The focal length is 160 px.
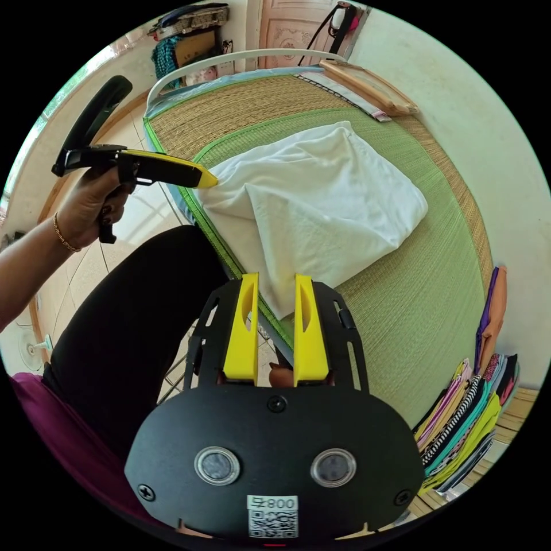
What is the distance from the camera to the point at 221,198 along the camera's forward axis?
0.20m

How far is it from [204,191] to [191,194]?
0.03 m

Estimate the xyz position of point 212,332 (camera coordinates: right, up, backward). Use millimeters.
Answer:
(-33, -26, -74)

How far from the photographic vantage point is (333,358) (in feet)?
0.21

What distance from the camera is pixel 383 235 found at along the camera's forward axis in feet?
0.77

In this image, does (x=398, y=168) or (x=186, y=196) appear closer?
(x=186, y=196)

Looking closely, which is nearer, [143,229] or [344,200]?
[344,200]

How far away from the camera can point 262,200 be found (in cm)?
18.8

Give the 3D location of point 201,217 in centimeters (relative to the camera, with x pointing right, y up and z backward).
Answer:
(-10.7, 8.7, -19.9)

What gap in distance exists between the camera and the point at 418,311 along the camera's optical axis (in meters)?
0.24

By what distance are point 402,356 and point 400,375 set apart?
0.140 feet

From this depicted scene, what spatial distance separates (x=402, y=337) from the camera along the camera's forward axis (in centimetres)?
23.6

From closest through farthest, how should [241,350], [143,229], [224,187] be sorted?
[241,350] < [224,187] < [143,229]

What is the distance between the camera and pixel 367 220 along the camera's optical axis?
0.774ft

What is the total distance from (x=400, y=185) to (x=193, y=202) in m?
0.40

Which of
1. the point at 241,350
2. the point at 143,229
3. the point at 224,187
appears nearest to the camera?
the point at 241,350

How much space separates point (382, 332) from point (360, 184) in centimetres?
26.5

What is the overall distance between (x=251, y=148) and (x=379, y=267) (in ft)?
1.01

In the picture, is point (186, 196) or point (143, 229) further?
point (143, 229)

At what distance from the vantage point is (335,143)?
9.35 inches

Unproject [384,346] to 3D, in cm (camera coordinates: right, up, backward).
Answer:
(18.6, -11.4, -23.1)

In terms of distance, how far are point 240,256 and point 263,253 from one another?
30 millimetres

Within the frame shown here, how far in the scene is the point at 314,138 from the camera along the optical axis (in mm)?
234
